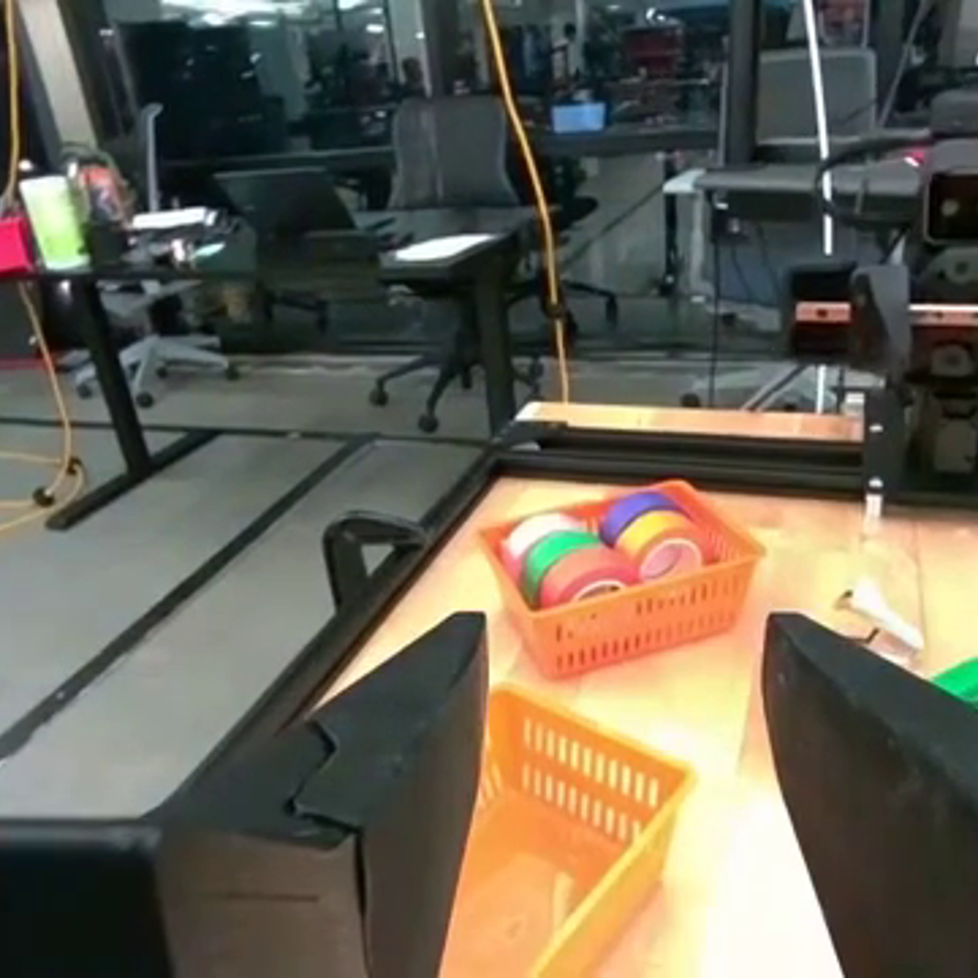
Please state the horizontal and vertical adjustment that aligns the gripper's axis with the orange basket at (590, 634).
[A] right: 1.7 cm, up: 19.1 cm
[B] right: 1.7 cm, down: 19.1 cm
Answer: [B]
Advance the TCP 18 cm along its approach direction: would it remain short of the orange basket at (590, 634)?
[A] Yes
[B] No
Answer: [A]
